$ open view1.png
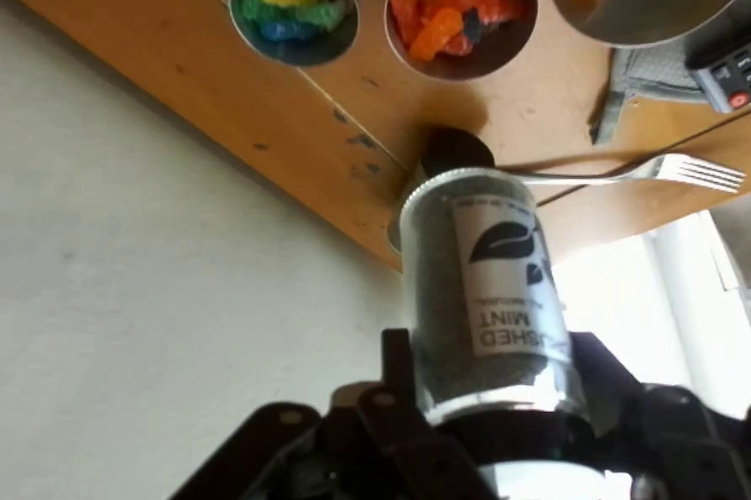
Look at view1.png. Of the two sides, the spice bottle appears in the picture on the right.
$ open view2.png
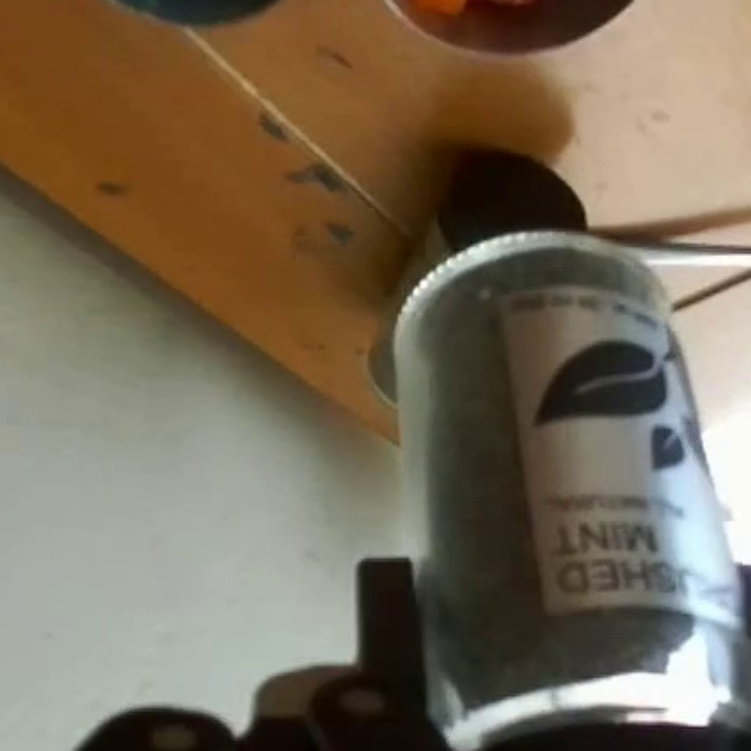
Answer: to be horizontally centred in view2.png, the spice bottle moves left.
